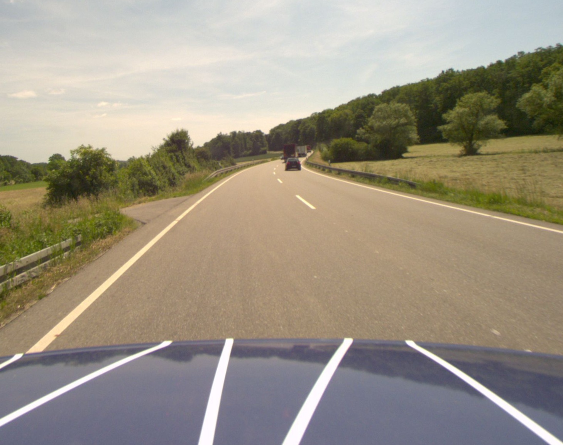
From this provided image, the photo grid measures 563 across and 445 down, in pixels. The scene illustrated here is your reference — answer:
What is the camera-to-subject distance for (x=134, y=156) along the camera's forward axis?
26189 mm

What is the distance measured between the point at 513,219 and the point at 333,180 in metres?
14.5

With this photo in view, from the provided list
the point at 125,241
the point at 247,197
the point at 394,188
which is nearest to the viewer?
the point at 125,241

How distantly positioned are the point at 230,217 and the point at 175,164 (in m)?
24.4

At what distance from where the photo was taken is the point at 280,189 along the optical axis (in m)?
18.4

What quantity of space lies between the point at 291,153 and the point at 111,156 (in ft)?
185

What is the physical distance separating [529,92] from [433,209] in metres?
71.1

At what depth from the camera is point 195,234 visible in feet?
26.1

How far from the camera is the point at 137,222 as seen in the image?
30.7 feet

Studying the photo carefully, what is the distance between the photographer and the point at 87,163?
1757 cm

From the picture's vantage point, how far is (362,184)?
20.2 metres

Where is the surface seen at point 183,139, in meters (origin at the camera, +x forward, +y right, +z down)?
(33.66, -10.06, -8.26)

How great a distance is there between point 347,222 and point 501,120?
7358 cm

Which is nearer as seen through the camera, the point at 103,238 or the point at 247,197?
the point at 103,238

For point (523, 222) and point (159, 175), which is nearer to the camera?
point (523, 222)

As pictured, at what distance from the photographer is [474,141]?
76.0 metres

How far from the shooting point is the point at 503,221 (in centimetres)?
928

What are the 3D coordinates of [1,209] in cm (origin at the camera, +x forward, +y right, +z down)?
(869, -773, -29)

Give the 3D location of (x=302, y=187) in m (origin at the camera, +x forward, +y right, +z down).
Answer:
(19.05, 0.96, -1.88)

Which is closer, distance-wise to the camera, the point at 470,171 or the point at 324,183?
the point at 324,183

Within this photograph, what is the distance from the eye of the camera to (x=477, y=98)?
71357 millimetres

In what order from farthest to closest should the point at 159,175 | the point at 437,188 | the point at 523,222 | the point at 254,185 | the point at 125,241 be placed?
the point at 159,175, the point at 254,185, the point at 437,188, the point at 523,222, the point at 125,241

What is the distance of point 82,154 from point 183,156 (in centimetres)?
1709
